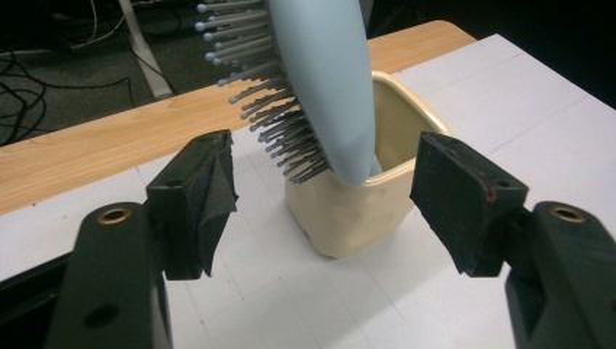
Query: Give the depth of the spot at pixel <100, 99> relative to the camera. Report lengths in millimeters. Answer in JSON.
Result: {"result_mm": 1249}
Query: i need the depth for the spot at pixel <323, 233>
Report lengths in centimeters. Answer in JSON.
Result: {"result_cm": 21.5}
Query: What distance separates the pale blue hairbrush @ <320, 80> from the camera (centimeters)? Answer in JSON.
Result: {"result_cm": 9.6}
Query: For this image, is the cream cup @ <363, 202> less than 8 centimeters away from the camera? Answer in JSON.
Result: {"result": false}
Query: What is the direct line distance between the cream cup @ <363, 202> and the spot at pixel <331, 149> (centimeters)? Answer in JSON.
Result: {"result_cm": 6.2}
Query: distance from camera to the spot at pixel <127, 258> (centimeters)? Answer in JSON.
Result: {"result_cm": 6.0}
